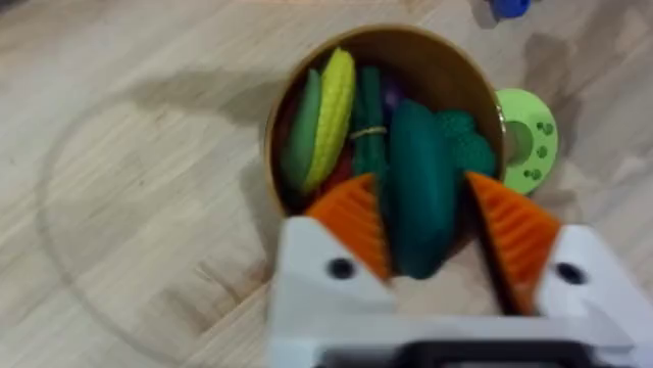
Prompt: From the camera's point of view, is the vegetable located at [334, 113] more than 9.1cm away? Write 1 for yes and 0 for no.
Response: 1

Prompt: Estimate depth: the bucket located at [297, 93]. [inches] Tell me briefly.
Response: Along the camera's viewing axis, the bucket located at [297, 93] is 8.3in out.

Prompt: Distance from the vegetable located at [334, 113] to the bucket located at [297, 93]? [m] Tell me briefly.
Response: The 3D distance between the bucket located at [297, 93] and the vegetable located at [334, 113] comes to 0.028m.

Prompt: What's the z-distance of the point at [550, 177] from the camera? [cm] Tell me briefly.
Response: From the lens, the point at [550, 177] is about 33.3cm away.

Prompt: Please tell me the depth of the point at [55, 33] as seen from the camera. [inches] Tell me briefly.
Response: The depth of the point at [55, 33] is 9.8in.

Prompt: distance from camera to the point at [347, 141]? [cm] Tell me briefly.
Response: The range from the camera to the point at [347, 141] is 22.3cm.

